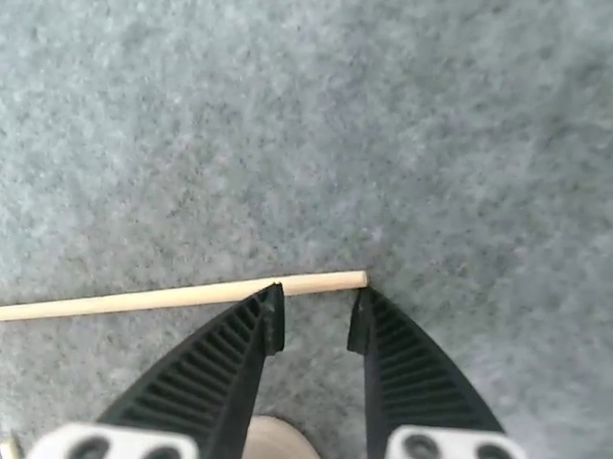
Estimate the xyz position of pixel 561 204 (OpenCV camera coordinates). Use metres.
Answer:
(0.059, -0.006, 0.100)

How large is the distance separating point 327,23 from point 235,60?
3.2 centimetres

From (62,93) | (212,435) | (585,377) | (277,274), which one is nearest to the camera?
(212,435)

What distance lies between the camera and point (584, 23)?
9.3 cm

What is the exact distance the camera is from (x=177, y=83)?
14.3 centimetres

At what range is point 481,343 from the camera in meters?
0.111

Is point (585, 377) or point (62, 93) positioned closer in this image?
point (585, 377)

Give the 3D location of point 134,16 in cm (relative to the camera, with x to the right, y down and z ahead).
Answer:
(-5.6, -7.0, 14.5)

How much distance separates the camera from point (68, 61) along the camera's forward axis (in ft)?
0.519

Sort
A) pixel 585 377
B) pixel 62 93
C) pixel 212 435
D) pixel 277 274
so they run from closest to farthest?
1. pixel 212 435
2. pixel 585 377
3. pixel 277 274
4. pixel 62 93

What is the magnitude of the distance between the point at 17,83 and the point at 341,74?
131mm

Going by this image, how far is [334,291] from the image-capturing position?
0.429 feet

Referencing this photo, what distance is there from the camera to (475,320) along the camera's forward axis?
0.111 metres

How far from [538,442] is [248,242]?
3.81 inches

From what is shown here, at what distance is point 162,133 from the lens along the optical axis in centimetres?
14.8

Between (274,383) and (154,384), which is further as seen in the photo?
(274,383)

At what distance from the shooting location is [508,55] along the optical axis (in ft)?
0.325

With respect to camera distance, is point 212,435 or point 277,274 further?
point 277,274

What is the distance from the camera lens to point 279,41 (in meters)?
0.126

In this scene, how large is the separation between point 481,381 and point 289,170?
0.078m

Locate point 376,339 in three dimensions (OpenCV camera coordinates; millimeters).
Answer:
(17, 26, 104)

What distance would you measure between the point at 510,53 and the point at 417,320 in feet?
0.227

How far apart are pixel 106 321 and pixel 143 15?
0.361ft
